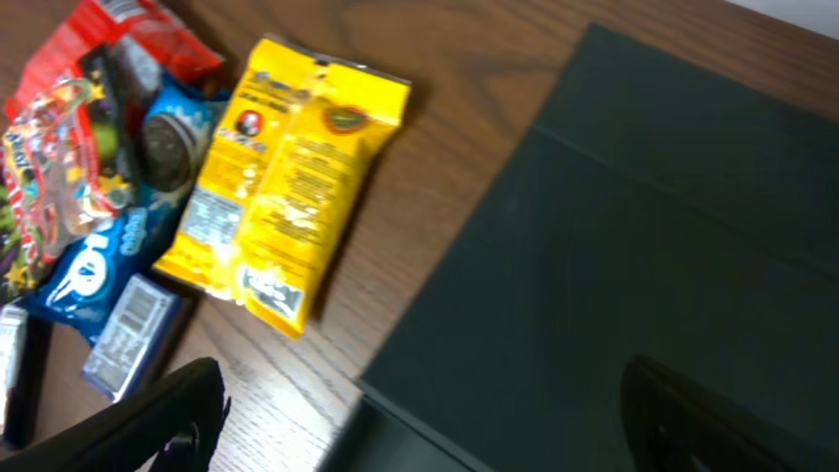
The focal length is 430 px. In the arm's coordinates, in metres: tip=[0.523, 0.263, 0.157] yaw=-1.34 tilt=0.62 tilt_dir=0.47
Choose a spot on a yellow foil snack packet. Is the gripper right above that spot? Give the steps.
Yellow foil snack packet: pixel (312, 118)
Where the gripper would land: (453, 350)
Gap right in the picture ≈ -0.087 m
Gap up in the picture ≈ 0.131 m
Picture right, in the arm's axes = (cos(yaw), sin(yaw)) = (cos(-1.34), sin(-1.34)) = (0.229, -0.973)
Picture up, in the arm's axes = (-sin(yaw), cos(yaw)) = (0.973, 0.229)
Move = gap right × picture right + gap up × picture up = -0.087 × (0.229, -0.973) + 0.131 × (0.973, 0.229) = (0.108, 0.115) m
Target = tip + move = (0.523, 0.263) + (0.108, 0.115) = (0.631, 0.378) m
Length of the move = √(0.108² + 0.115²) = 0.158 m
Lined up (within 0.02 m)? 0.158 ≥ 0.02, so no
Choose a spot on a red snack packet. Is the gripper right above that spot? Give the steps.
Red snack packet: pixel (133, 25)
Where the gripper would land: (453, 350)
Gap right in the picture ≈ -0.213 m
Gap up in the picture ≈ 0.202 m
Picture right, in the arm's axes = (cos(yaw), sin(yaw)) = (cos(-1.34), sin(-1.34)) = (0.229, -0.973)
Picture up, in the arm's axes = (-sin(yaw), cos(yaw)) = (0.973, 0.229)
Move = gap right × picture right + gap up × picture up = -0.213 × (0.229, -0.973) + 0.202 × (0.973, 0.229) = (0.148, 0.254) m
Target = tip + move = (0.523, 0.263) + (0.148, 0.254) = (0.671, 0.517) m
Length of the move = √(0.148² + 0.254²) = 0.294 m
Lined up (within 0.02 m)? 0.294 ≥ 0.02, so no
